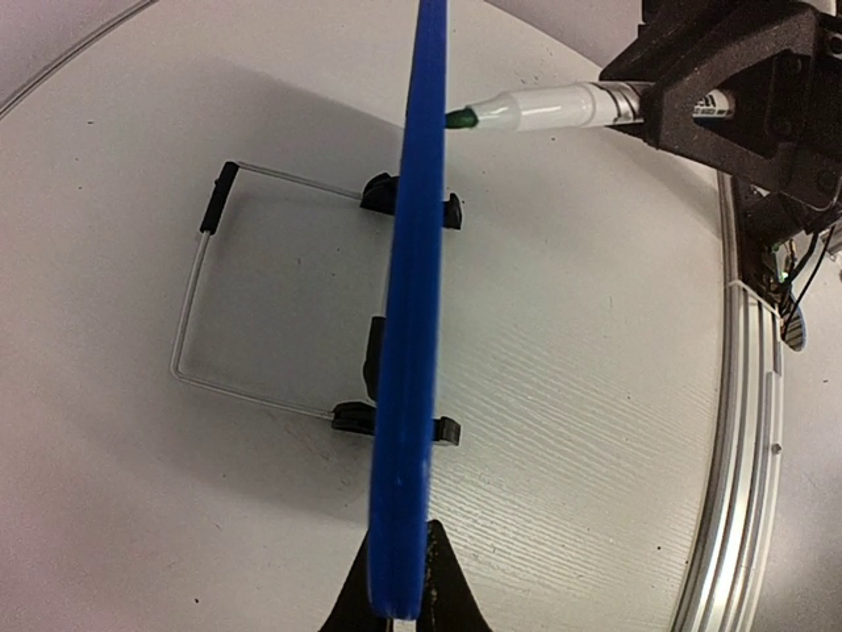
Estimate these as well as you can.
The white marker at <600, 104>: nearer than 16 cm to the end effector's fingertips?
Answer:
Yes.
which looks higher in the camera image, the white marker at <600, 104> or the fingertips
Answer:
The white marker at <600, 104>.
